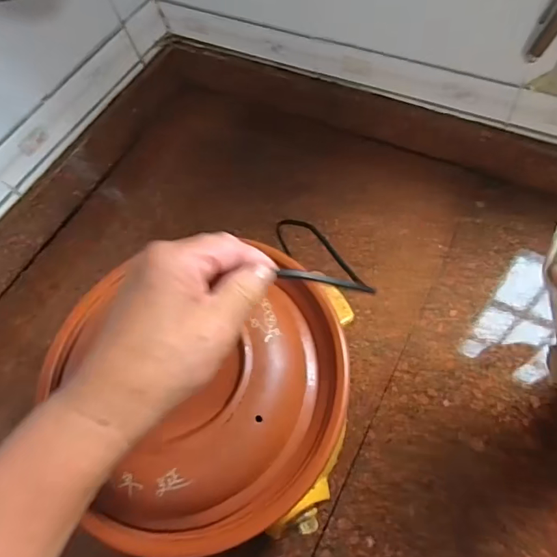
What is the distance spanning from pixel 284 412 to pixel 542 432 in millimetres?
344

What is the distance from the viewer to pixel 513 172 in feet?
2.000

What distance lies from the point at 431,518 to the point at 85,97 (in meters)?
0.751

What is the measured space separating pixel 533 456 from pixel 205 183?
0.607m

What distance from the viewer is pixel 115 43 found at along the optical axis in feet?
2.333

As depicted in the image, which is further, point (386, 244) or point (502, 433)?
point (386, 244)

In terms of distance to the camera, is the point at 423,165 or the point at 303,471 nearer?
the point at 303,471

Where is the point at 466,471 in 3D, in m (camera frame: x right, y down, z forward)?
(0.219, 0.222, 0.502)

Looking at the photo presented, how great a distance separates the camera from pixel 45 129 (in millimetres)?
676

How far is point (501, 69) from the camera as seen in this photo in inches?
20.88

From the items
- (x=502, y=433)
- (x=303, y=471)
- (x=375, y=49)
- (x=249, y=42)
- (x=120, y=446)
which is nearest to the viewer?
(x=120, y=446)

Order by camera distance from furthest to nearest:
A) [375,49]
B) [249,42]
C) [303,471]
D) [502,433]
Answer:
1. [249,42]
2. [375,49]
3. [502,433]
4. [303,471]

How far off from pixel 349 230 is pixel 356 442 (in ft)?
0.971

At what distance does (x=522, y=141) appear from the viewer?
58.2 cm

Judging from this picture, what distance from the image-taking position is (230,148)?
0.742 m

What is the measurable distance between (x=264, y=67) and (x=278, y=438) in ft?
1.985

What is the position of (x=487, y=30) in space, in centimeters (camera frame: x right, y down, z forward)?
(25.5, -30.3, 50.9)

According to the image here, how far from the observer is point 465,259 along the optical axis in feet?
1.983

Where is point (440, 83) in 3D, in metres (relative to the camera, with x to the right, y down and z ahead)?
(0.228, -0.274, 0.594)

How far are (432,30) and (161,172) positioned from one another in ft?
1.551

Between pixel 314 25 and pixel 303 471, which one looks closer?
pixel 303 471

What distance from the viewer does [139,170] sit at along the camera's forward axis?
0.770m

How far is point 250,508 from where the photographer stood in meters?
0.340
